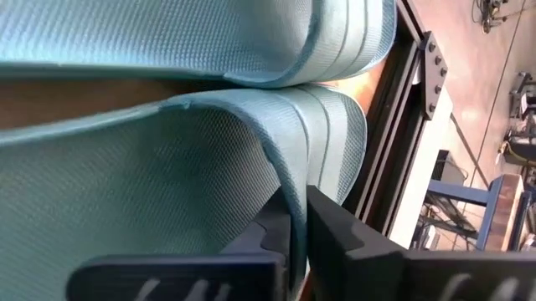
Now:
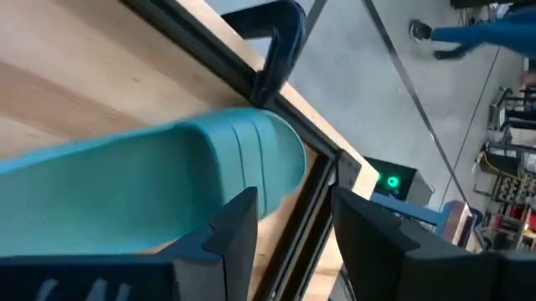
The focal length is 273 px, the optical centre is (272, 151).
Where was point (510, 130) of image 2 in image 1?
[533, 117]
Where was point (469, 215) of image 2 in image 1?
[523, 191]
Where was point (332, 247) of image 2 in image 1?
[416, 188]
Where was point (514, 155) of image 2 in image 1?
out of view
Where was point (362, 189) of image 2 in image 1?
[444, 113]
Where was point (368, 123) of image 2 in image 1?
hidden
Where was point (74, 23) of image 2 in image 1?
out of view
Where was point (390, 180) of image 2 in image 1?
hidden
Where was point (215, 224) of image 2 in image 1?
on the gripper
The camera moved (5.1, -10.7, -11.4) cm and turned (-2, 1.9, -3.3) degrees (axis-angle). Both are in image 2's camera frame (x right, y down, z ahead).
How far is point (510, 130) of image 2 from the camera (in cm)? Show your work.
Same point in image 1: (533, 117)
Lens distortion: small
With the camera's turn undone = (533, 117) rotated by (2, -1.9, 3.3) degrees = (519, 123)
Parallax in x = 519 - 510 = 9 px, too small to triangulate
Depth by eye ≈ 422.8 cm
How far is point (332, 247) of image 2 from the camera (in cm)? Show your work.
Same point in image 1: (416, 188)
Lens distortion: small
With the camera's turn undone = (416, 188) rotated by (2, -1.9, 3.3) degrees = (402, 186)
Parallax in x = 402 - 332 = 70 px
Pixels from centre = 402 - 272 = 130 px
Depth = (focal length * move right - pixels from centre * move ahead) / parallax = (273 * 5.1 - 130 * (-11.4)) / 70 = (1392.3 - (-1482)) / 70 = 2874.3 / 70 = 41.1 cm
